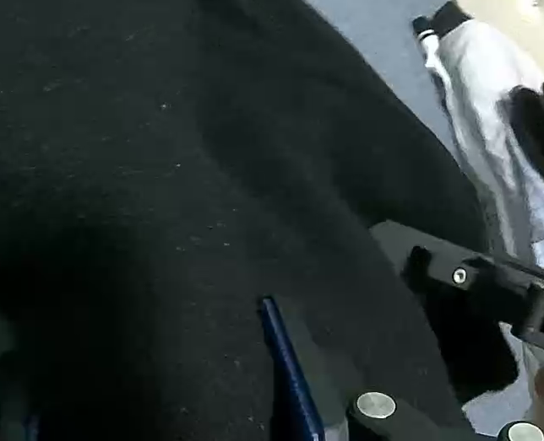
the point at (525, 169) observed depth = 0.54 m
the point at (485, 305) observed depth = 0.19 m
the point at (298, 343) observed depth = 0.10 m
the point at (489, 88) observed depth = 0.59 m
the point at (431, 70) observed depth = 0.66 m
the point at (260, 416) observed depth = 0.09 m
